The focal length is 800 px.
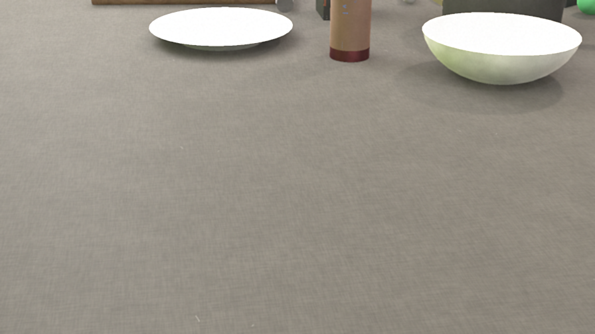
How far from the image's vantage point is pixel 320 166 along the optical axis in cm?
73.0

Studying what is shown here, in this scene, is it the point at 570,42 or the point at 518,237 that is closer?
the point at 518,237

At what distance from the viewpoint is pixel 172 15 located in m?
1.15

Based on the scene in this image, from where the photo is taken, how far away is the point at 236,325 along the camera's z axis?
512 mm

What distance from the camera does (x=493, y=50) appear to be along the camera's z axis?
1.02 meters

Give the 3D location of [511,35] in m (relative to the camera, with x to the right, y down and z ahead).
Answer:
(0.274, -0.169, 1.024)

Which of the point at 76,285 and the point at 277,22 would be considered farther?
the point at 277,22

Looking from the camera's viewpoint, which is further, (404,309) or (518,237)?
(518,237)

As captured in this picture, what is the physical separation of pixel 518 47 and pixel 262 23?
0.36 meters

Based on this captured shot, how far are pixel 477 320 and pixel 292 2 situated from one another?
0.80 m

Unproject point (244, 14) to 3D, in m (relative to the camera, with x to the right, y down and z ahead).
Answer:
(-0.077, -0.223, 1.168)

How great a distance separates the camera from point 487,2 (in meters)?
1.06

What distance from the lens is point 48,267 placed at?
572 mm

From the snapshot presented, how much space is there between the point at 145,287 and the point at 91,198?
0.490 ft

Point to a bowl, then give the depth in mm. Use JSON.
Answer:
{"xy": [500, 40], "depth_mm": 1026}

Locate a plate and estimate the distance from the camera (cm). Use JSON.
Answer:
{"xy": [220, 28], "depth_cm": 113.8}

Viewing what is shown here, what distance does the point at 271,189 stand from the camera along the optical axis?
68.7 cm

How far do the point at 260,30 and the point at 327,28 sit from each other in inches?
3.97

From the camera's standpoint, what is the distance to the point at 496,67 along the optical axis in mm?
885
